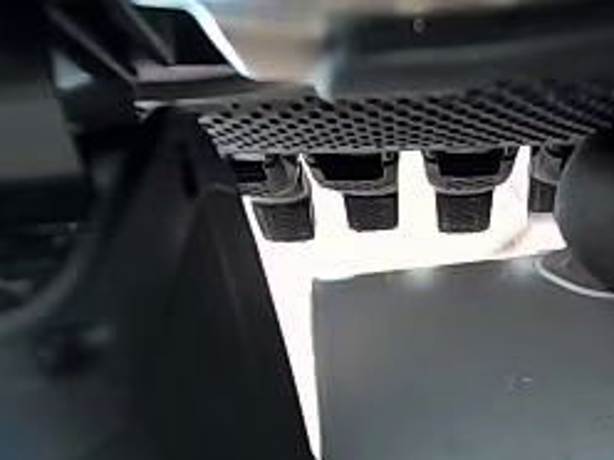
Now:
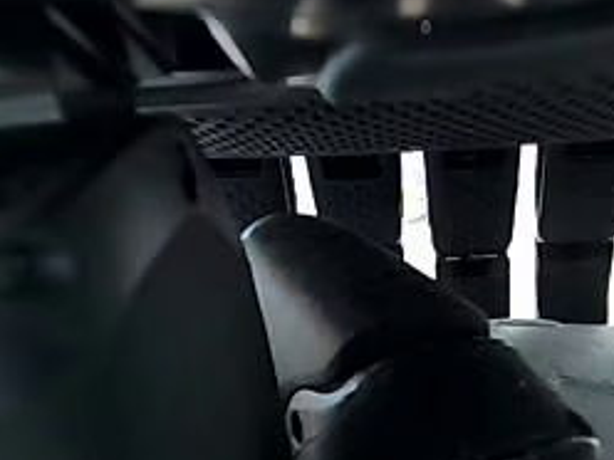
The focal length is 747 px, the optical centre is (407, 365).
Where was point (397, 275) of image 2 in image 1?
moved
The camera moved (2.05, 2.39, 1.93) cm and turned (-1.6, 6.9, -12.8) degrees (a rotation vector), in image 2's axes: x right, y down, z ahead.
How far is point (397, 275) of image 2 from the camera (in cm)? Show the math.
Match in image 1: it moved, so can't triangulate
Depth ≈ 7.6 cm
